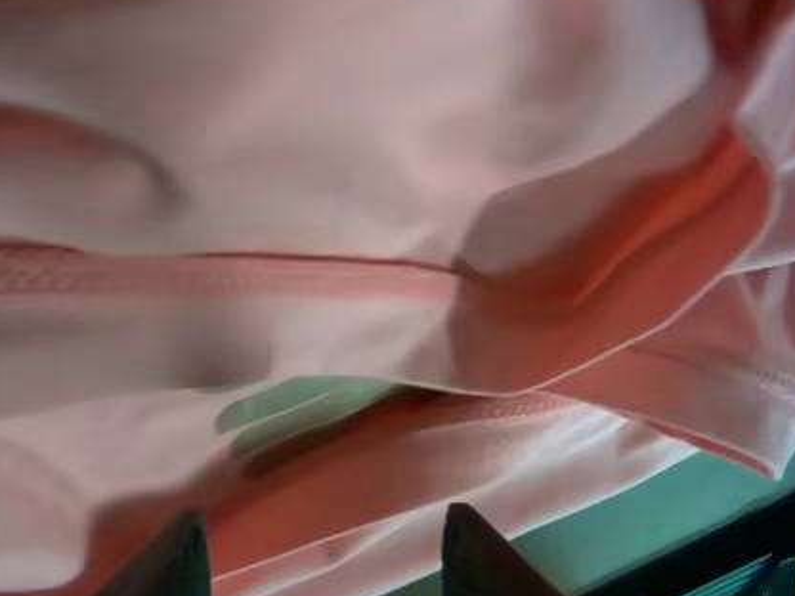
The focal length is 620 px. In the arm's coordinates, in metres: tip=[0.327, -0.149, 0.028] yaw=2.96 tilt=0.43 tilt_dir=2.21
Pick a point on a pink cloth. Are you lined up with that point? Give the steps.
Pink cloth: at (543, 190)
Where the gripper would land: (272, 385)
Offset right in the picture ≈ 0.056 m
Offset up in the picture ≈ 0.029 m
Picture right, in the arm's axes = (cos(yaw), sin(yaw)) = (cos(2.96), sin(2.96)) = (-0.984, 0.181)
Picture up, in the arm's axes = (-sin(yaw), cos(yaw)) = (-0.181, -0.984)
Move = offset right · picture right + offset up · picture up = 0.056 · (-0.984, 0.181) + 0.029 · (-0.181, -0.984) = (-0.060, -0.018) m
New position = tip + move = (0.327, -0.149) + (-0.060, -0.018) = (0.267, -0.167) m
Length of the move = √((-0.060)² + (-0.018)²) = 0.063 m
Lined up (within 0.02 m)? 0.063 ≥ 0.02, so no
